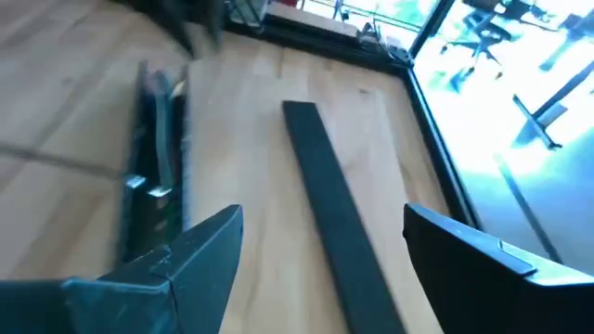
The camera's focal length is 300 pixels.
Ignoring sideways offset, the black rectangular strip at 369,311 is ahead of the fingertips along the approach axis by 9.9 cm.
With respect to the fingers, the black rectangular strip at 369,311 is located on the right.
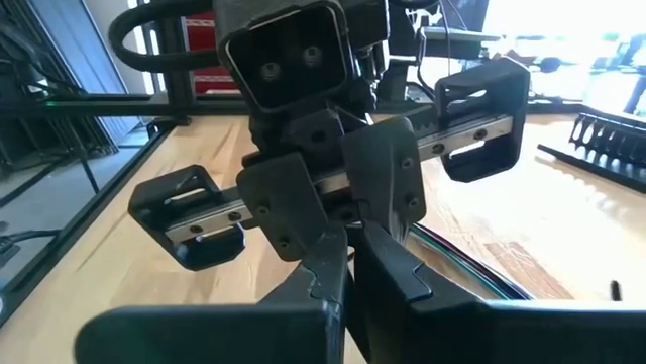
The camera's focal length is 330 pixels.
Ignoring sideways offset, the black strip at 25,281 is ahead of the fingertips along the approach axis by 7.6 cm.
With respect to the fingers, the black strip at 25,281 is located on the left.
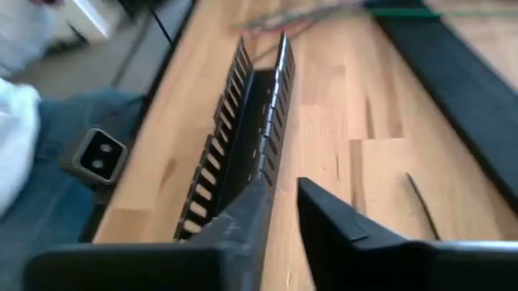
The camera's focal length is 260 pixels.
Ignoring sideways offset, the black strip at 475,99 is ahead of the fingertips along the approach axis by 11.0 cm.
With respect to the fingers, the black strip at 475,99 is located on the right.
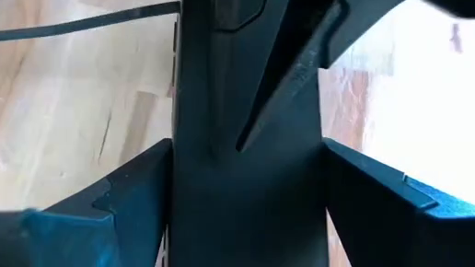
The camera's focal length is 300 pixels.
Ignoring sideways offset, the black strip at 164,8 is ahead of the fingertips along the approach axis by 8.2 cm.
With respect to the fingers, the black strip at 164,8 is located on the left.
